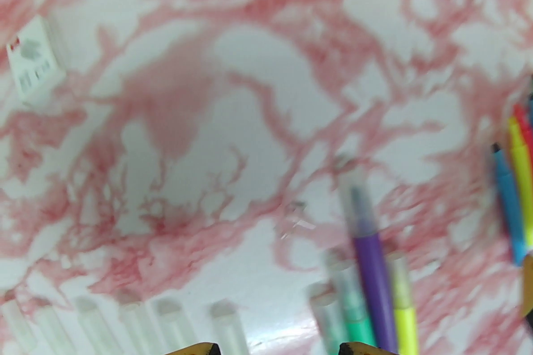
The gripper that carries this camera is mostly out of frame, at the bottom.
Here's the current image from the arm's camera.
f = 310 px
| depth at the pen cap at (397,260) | 168mm |
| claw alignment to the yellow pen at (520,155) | Right 213mm; up 36mm |
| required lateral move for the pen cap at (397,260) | Right |
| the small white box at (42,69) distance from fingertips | 175mm |
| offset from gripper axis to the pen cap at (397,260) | Right 79mm; down 22mm |
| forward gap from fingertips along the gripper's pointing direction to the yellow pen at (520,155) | 115mm |
